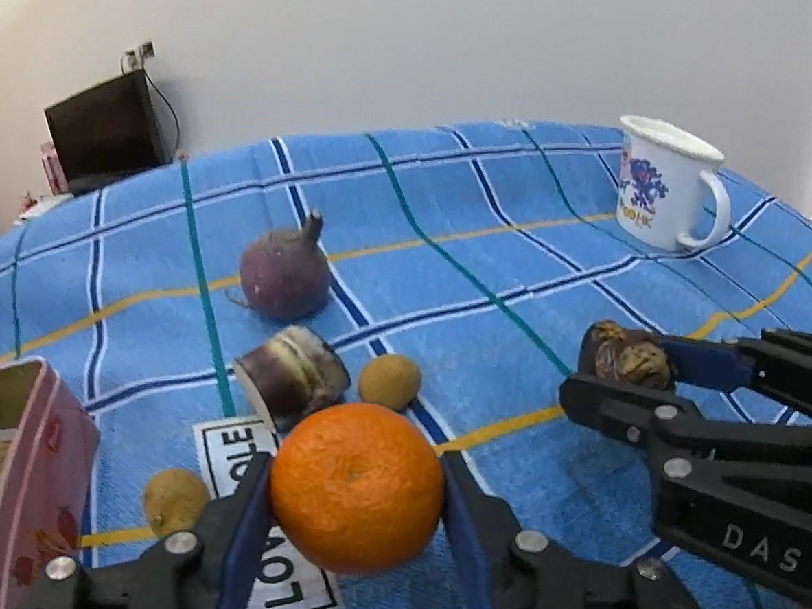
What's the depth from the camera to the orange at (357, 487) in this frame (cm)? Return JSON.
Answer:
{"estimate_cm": 9.4}
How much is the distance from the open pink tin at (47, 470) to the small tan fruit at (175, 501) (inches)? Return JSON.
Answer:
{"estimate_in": 2.3}
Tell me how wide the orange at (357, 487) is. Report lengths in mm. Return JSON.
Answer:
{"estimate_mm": 44}
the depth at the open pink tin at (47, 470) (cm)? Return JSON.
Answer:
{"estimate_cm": 12.6}
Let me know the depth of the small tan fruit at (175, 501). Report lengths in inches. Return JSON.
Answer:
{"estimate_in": 5.1}
